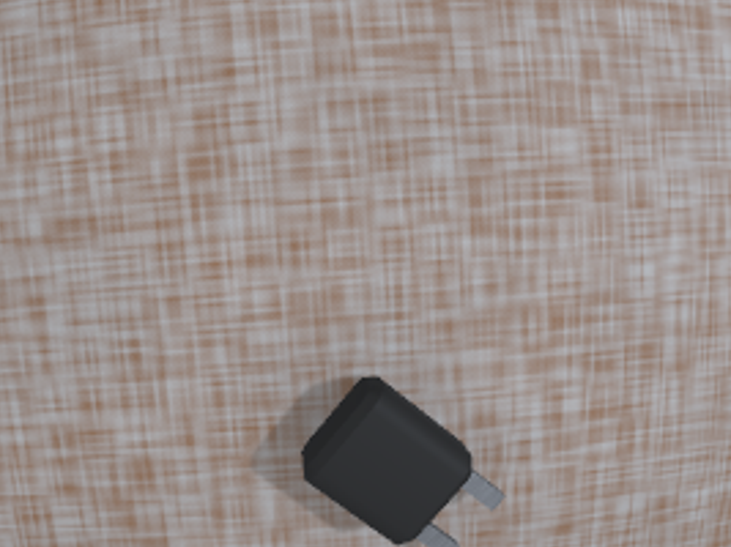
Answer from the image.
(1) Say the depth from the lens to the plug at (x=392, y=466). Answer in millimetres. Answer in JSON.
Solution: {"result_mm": 220}
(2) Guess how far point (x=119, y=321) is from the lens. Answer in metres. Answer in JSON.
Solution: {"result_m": 0.230}
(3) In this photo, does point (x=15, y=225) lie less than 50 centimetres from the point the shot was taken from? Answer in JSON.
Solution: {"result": true}
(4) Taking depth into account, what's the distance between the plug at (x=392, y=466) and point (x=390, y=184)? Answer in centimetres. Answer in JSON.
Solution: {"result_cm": 8.5}
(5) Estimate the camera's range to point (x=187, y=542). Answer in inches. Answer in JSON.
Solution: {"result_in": 9.5}
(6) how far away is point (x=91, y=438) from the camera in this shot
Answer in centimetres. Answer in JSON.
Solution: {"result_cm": 23.4}
